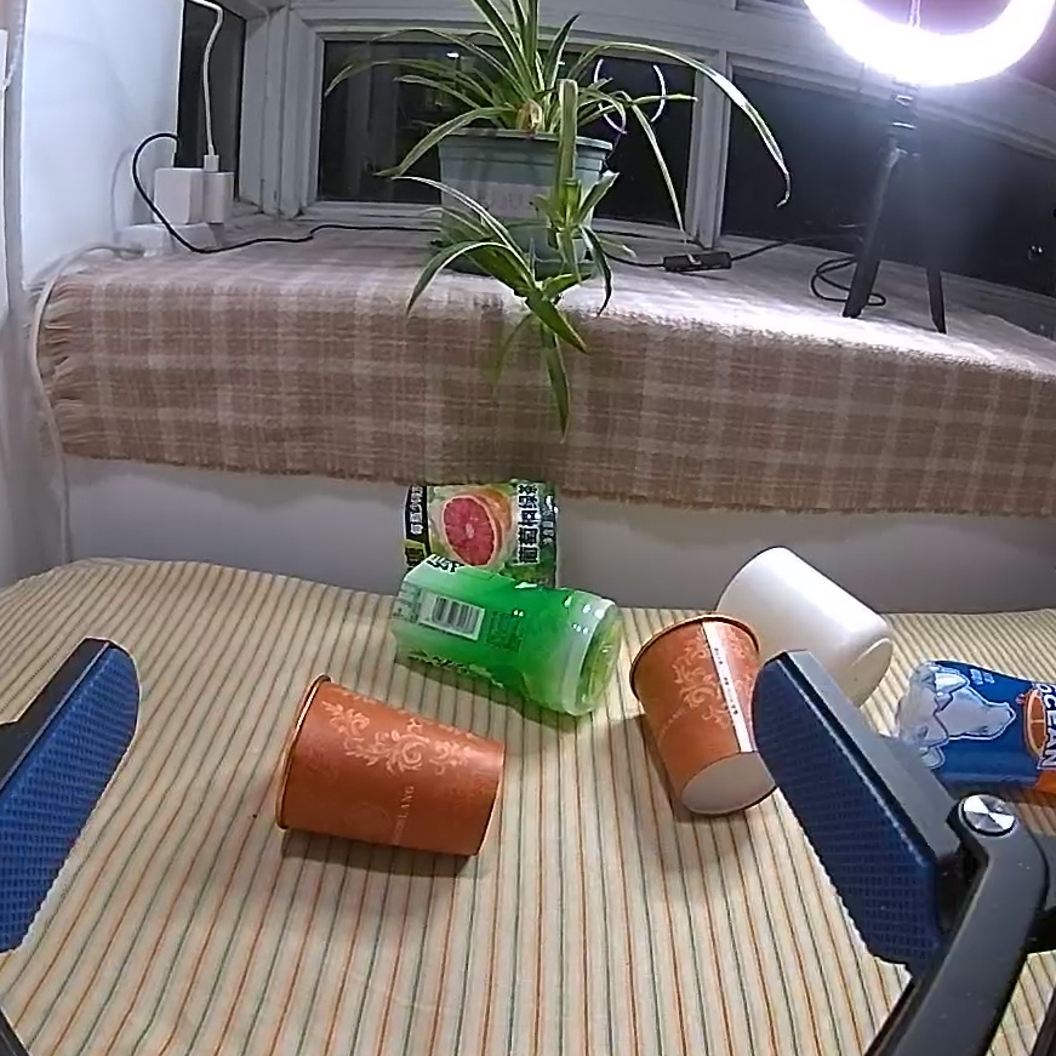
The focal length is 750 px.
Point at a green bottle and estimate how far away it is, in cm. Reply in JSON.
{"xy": [546, 645], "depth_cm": 36.6}
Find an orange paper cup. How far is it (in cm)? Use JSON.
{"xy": [371, 771], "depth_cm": 27.3}
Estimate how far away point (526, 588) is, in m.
0.401
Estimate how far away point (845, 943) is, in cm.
23.1
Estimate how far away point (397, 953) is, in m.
0.242
